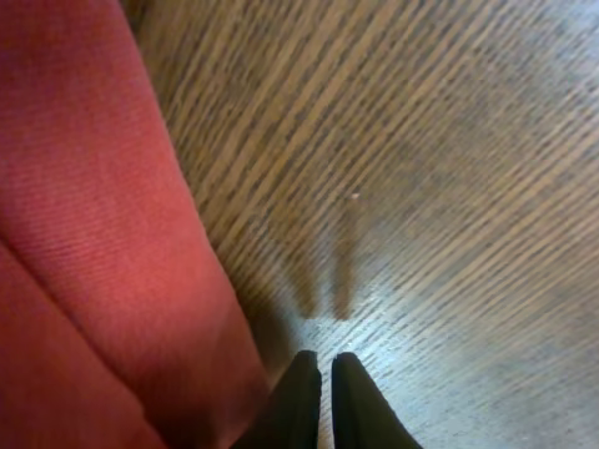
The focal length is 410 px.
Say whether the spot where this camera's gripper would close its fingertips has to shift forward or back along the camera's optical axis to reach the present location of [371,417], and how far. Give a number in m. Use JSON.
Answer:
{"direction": "back", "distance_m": 0.033}

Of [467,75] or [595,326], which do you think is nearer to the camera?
[467,75]

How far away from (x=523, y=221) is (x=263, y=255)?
0.055m

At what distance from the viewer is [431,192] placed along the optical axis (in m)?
0.078

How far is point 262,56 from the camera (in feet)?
0.216

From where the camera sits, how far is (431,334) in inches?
4.01

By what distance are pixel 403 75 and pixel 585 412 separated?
11.9 centimetres

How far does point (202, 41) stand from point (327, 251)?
0.047 meters

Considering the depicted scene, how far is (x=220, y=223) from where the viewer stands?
3.41 inches

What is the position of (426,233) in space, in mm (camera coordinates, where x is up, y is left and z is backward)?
(-2, -27, -84)

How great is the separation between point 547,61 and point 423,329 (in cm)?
6.6

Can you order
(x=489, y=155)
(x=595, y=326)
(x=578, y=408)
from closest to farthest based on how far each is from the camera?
(x=489, y=155) → (x=595, y=326) → (x=578, y=408)

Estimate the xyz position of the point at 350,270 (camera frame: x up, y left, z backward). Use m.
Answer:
(-0.010, -0.012, -0.091)

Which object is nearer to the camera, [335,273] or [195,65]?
[195,65]

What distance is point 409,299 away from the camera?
9.5 cm

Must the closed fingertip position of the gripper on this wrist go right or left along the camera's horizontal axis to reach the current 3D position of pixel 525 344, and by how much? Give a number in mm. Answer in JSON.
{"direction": "right", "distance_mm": 53}

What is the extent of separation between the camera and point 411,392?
117 millimetres

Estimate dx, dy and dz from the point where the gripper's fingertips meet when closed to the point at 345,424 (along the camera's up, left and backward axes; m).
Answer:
(0.000, -0.002, 0.025)

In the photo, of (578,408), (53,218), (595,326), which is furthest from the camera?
(578,408)

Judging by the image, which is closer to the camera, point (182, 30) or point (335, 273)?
point (182, 30)

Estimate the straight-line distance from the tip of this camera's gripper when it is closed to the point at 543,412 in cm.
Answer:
7.6

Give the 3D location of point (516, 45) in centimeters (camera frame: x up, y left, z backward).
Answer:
(2.8, -3.4, -6.1)

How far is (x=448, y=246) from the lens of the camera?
0.085m

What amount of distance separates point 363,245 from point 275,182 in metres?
0.023

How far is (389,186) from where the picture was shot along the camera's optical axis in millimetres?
78

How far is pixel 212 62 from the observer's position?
0.067 metres

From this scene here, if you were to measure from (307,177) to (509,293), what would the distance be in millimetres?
55
